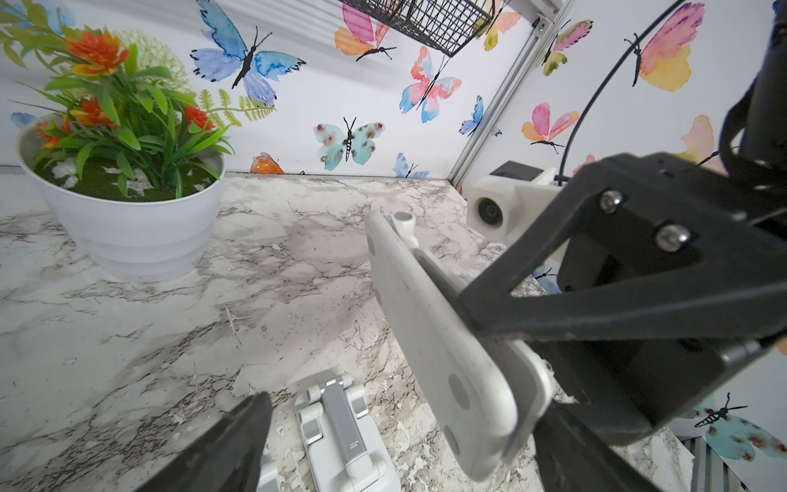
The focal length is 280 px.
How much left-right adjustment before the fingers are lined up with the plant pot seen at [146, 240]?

0.212 m to the left

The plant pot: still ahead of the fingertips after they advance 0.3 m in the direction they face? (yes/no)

no

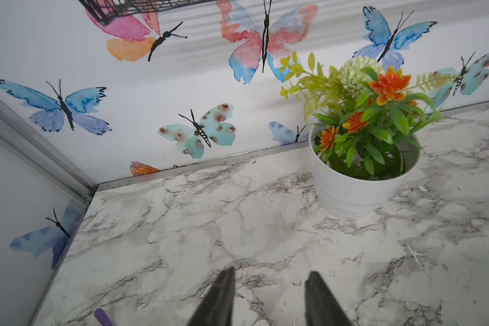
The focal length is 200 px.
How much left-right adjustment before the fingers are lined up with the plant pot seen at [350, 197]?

0.099 m to the right

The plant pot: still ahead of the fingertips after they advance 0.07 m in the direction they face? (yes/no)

yes

